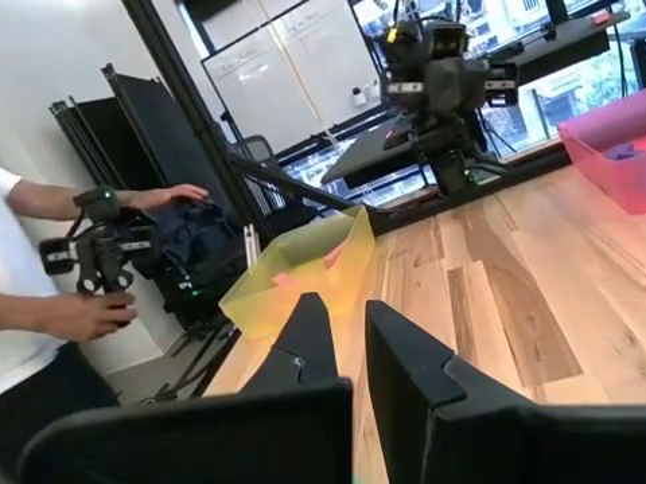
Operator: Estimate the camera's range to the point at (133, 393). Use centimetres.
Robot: That's 289 centimetres.
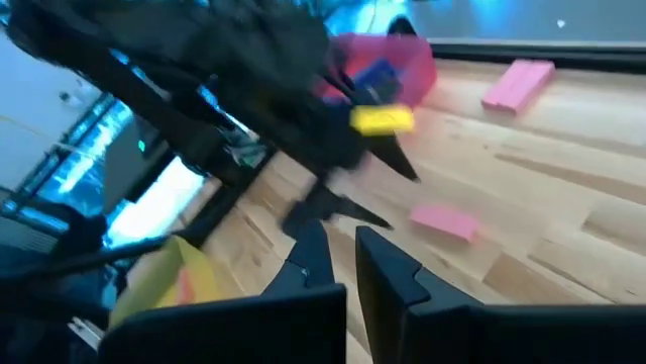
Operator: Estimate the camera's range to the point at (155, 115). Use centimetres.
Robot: That's 51 centimetres.
